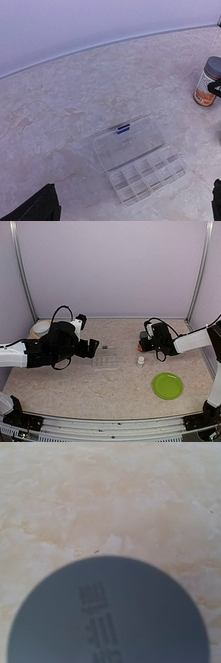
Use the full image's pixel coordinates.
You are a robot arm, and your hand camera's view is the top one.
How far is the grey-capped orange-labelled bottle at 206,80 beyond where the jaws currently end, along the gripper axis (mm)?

272 millimeters

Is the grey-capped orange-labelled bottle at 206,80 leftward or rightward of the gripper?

right

